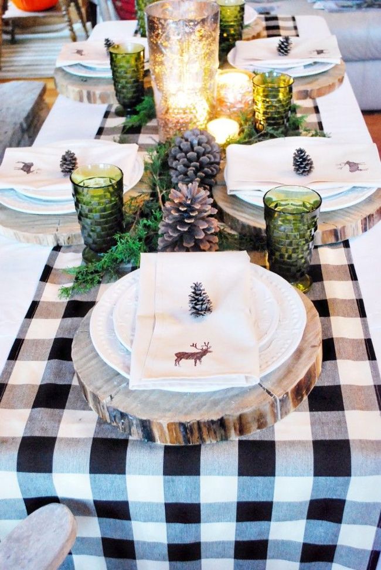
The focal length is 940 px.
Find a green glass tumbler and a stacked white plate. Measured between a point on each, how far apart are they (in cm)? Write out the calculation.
Green glass tumbler: pixel (291, 231), depth: about 132.8 cm
Stacked white plate: pixel (267, 320), depth: about 123.1 cm
Gap across the image: about 12.8 cm
Depth gap = 132.8 - 123.1 = 9.7 cm
Total distance = sqrt(gap across the image^2 + depth gap^2) = sqrt(12.8^2 + 9.7^2) = 16.1 cm
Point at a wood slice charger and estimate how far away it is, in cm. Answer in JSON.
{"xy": [200, 406], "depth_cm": 113.6}
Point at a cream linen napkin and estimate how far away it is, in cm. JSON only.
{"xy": [189, 330], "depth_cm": 120.8}
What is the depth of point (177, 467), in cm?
113.9
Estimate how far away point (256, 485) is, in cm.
114.2
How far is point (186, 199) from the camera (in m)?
1.361
